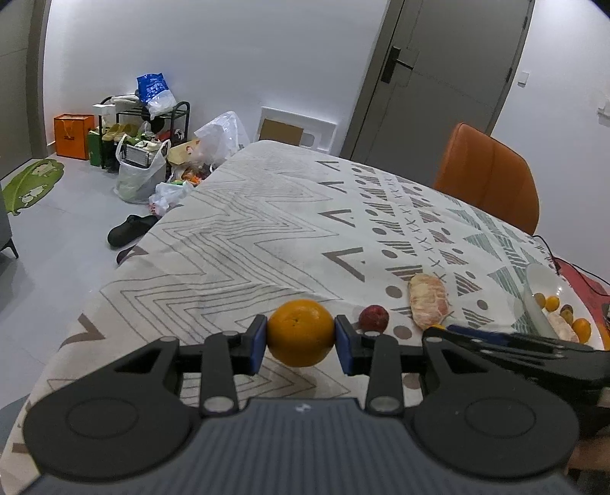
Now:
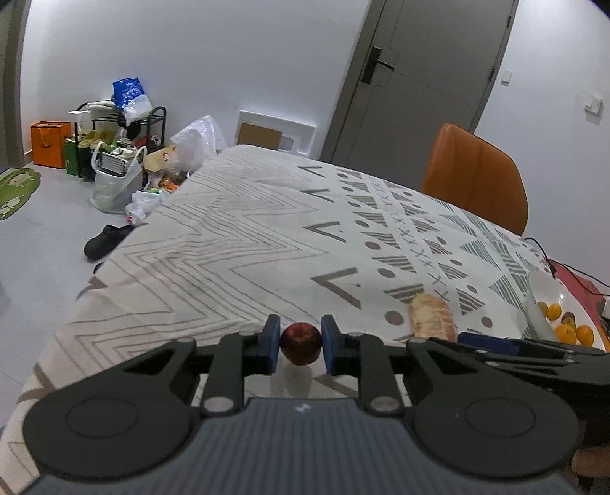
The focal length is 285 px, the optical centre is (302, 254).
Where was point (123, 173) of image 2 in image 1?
[147, 165]
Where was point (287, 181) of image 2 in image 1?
[306, 174]
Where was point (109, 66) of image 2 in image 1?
[133, 62]
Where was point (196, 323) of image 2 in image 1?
[224, 284]
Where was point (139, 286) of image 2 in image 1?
[176, 254]
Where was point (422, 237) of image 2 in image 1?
[427, 227]
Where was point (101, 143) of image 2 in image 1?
[125, 136]
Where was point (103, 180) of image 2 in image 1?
[127, 171]
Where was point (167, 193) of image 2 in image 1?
[191, 185]
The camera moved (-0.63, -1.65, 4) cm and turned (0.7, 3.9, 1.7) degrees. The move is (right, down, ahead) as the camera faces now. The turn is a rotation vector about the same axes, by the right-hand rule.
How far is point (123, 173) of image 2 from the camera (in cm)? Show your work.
Match in image 1: (147, 165)
Lens distortion: too large to triangulate
Estimated depth: about 122.8 cm
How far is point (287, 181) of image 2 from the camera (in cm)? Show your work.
Match in image 1: (306, 174)
Lens distortion: small
Without the rotation = (306, 174) rotated by (-0.7, -3.9, -1.7) degrees = (284, 178)
Shift in x = 284 - 287 = -3 px, too small to triangulate
Estimated depth: about 37.0 cm
